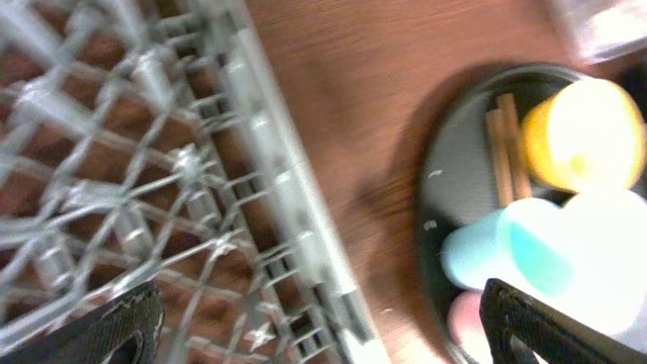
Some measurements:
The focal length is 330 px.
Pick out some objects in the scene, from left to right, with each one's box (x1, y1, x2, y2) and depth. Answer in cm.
white dish rack: [0, 0, 388, 363]; 25.1 cm
black tray: [415, 64, 588, 363]; 33.3 cm
light blue cup: [442, 198, 574, 297]; 28.7 cm
wooden chopsticks: [486, 94, 532, 207]; 35.4 cm
yellow cup: [522, 79, 645, 192]; 37.5 cm
clear plastic container: [551, 0, 647, 63]; 40.2 cm

